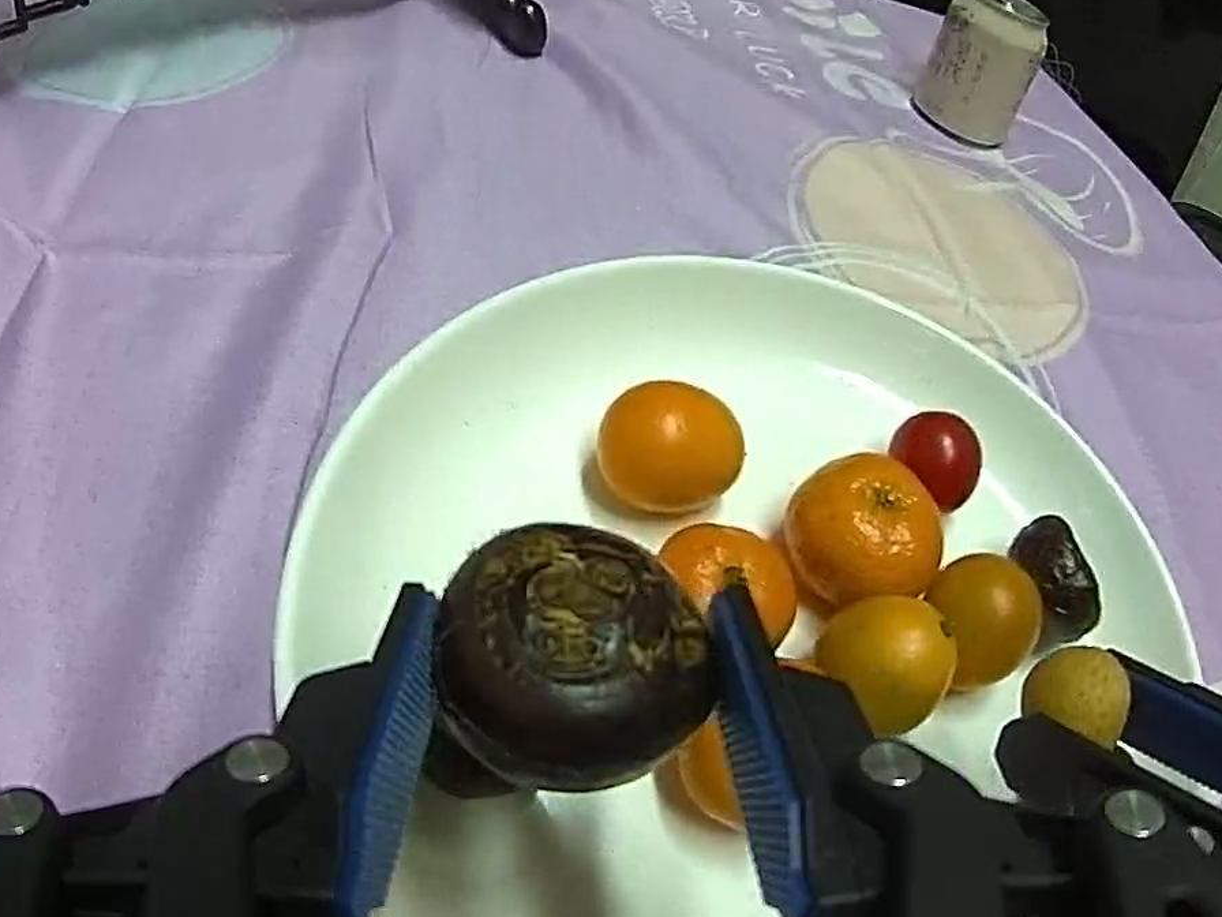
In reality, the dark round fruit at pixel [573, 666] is 3.6 cm wide.
